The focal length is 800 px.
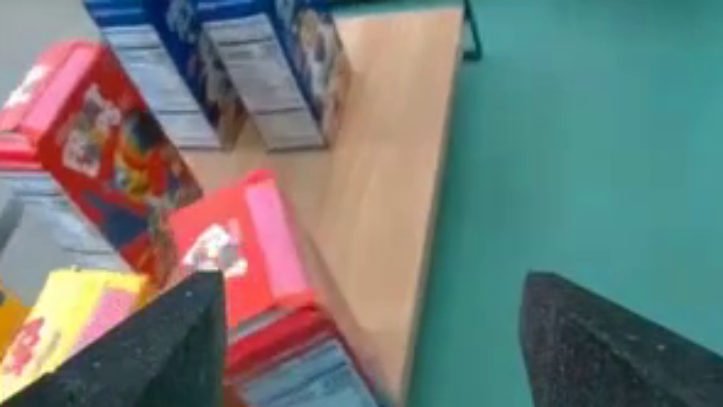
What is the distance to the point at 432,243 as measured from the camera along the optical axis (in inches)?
17.89

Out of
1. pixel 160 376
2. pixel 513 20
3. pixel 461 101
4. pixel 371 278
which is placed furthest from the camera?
pixel 513 20

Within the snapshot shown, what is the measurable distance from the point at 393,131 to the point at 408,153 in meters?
0.021

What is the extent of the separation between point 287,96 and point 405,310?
0.445ft

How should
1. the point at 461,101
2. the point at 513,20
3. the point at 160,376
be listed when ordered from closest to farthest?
the point at 160,376 < the point at 461,101 < the point at 513,20

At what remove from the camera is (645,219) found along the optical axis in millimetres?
427

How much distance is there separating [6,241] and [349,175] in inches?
65.19

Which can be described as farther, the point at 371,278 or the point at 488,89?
the point at 488,89

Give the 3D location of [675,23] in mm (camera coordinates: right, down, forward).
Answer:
(197, -114, 511)

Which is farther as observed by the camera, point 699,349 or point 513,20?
point 513,20

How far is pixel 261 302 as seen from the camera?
243 mm

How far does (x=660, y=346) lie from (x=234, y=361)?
6.95 inches

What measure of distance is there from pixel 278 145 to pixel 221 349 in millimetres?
372

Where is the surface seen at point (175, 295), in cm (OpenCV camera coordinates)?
(-2.3, 1.1, 9.5)

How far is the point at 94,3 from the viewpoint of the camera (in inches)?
16.40

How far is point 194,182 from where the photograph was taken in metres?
0.453

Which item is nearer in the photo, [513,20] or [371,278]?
[371,278]

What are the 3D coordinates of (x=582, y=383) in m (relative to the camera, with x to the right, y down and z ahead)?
(0.024, 0.020, 0.090)

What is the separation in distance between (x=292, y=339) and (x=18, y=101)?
20.0 cm

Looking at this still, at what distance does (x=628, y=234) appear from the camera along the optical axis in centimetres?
42.5

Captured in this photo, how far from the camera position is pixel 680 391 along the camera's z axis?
2.88 inches

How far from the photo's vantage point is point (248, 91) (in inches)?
17.15

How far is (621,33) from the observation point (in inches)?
20.47
